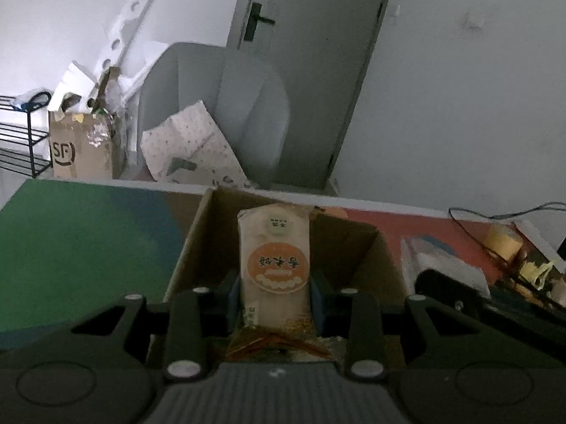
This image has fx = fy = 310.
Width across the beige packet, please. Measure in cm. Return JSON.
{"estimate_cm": 3.3}

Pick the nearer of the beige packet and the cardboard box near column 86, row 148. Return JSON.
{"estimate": "beige packet"}

